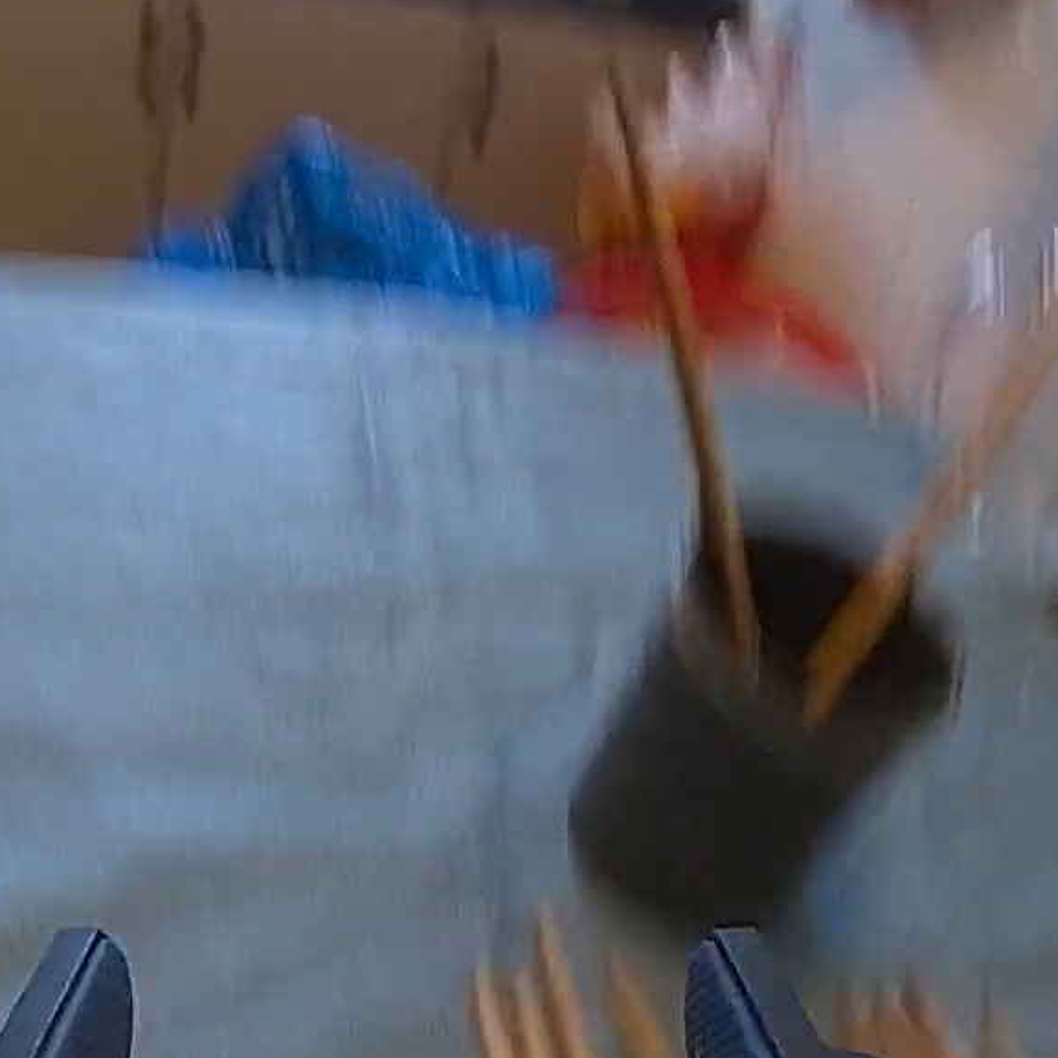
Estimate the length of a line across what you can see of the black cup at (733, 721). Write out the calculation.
Actual size ≈ 6.4 cm
Edges: (646, 654), (846, 809)
Size in the image = √((846 - 646)² + (809 - 654)²) = 253 px
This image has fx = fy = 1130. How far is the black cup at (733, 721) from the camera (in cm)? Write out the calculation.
Distance from the camera = focal length × actual size / size in the image = 1130 × 6.4 / 253 = 28.6 cm
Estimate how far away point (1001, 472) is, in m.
0.51
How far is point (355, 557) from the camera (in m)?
0.42
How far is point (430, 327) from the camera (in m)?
0.56
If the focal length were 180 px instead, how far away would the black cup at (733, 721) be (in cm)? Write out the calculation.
Distance from the camera = focal length × actual size / size in the image = 180 × 6.4 / 253 = 4.6 cm
